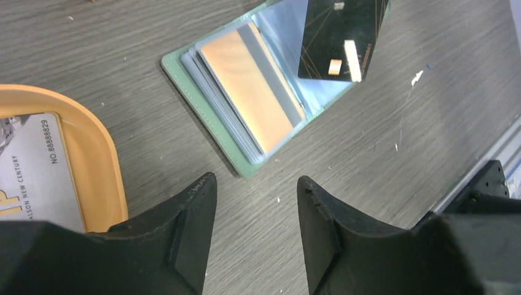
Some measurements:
1. Relative to the yellow oval dish at (24, 99), is steering to the right a move away from or toward it?
Away from.
2. If this photo were placed immediately to the left of another photo, would the yellow oval dish at (24, 99) be closer to the join than to this photo's outer edge?
No.
